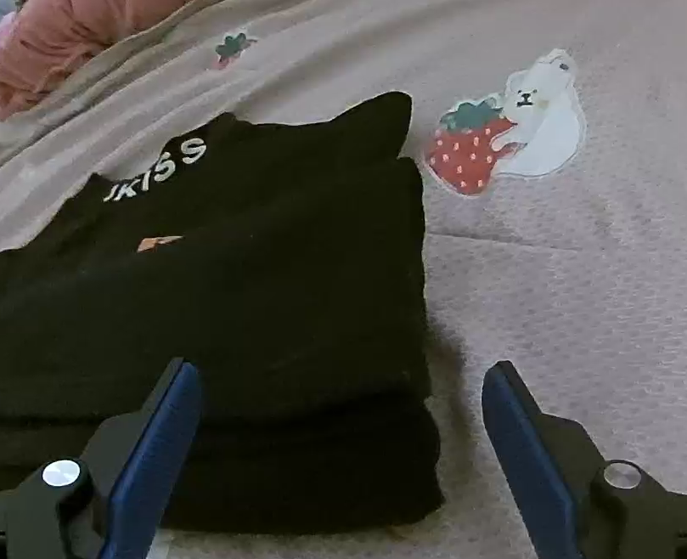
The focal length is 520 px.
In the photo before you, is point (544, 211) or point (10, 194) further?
point (10, 194)

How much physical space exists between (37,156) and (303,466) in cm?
56.7

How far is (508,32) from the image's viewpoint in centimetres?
27.9

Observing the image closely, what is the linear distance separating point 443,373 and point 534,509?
8.9 centimetres

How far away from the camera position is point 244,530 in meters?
0.152

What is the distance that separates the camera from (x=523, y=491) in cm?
8.8

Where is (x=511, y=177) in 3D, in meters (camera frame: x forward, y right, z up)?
(0.216, 0.073, 0.044)

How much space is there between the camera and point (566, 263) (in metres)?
0.176

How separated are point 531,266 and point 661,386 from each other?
69 millimetres

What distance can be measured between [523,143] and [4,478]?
28.2 centimetres

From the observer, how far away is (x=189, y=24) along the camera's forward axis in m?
0.502

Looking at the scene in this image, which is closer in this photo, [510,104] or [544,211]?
[544,211]

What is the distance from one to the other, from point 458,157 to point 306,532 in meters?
0.177

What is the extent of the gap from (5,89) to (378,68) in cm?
58.6

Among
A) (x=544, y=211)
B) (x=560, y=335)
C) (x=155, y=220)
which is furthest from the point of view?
(x=155, y=220)

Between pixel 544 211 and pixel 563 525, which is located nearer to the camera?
pixel 563 525

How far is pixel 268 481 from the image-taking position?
14.8 centimetres

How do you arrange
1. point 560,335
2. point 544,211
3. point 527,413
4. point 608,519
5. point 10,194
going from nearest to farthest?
point 608,519, point 527,413, point 560,335, point 544,211, point 10,194

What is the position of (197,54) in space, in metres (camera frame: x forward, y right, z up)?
(0.462, -0.144, 0.218)

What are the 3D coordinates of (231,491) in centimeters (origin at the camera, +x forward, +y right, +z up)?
(15.1, -3.5, -6.6)

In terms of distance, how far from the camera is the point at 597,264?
16.9cm

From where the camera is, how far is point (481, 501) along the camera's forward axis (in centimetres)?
13.2

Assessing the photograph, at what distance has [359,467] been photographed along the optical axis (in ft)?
0.467
